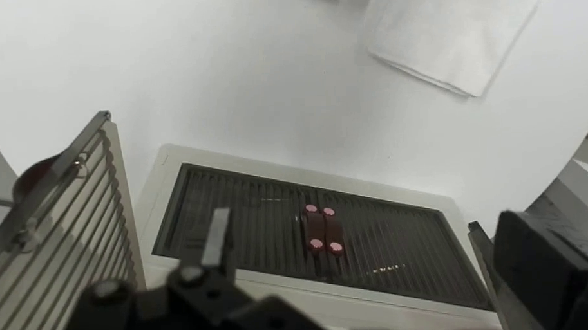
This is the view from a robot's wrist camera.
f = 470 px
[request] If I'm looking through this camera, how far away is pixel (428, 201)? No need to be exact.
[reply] 0.73 metres
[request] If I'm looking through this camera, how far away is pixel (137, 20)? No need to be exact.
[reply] 0.61 metres
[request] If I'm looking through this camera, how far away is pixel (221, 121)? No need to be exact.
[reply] 0.68 metres
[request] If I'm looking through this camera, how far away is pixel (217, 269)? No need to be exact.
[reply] 0.12 metres
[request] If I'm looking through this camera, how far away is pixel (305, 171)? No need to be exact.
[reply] 0.72 metres
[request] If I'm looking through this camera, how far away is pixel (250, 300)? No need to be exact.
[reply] 0.10 metres
